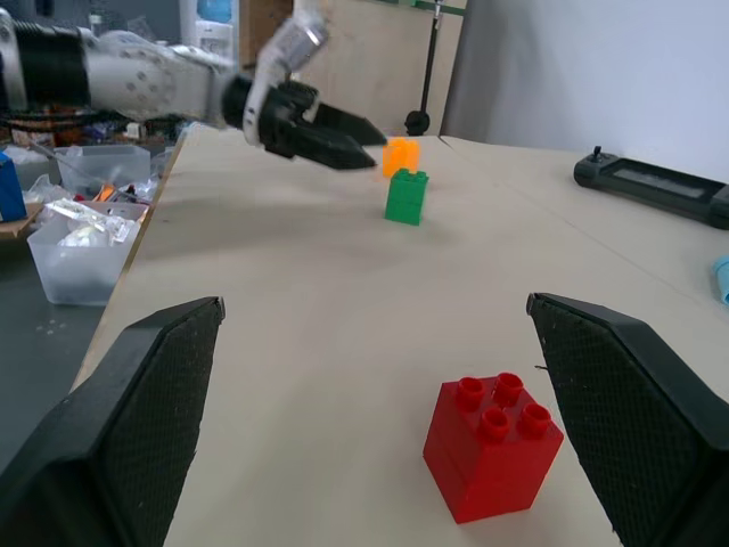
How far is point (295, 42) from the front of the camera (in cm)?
35.0

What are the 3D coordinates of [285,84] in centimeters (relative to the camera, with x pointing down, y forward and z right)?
(-15.0, 36.4, -5.9)

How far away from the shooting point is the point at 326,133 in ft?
1.145

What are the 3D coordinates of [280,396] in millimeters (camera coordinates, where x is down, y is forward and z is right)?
(56, 202, -35)

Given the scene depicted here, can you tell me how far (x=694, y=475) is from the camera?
5.7 centimetres

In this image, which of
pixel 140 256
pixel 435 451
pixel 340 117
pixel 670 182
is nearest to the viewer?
pixel 435 451

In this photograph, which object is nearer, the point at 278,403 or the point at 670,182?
the point at 278,403

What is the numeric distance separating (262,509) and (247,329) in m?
0.107

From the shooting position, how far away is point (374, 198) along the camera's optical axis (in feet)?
1.493

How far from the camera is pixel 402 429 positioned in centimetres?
19.4

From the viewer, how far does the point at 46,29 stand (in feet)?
1.020

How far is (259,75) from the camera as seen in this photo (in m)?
0.355

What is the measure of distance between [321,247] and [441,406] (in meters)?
0.196

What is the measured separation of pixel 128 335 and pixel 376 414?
144 millimetres

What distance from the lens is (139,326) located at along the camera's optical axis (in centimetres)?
7.7

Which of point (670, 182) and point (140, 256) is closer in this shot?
point (140, 256)

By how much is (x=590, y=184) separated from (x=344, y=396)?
1.810 feet

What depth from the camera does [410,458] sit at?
0.181m

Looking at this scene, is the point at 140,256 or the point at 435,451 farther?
the point at 140,256

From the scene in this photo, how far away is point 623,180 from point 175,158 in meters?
0.558

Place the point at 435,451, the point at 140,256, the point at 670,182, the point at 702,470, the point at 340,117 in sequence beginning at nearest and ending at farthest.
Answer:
the point at 702,470 < the point at 435,451 < the point at 140,256 < the point at 340,117 < the point at 670,182

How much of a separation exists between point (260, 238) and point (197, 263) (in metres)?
0.057

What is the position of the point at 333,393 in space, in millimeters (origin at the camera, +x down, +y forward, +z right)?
(57, 208, -12)
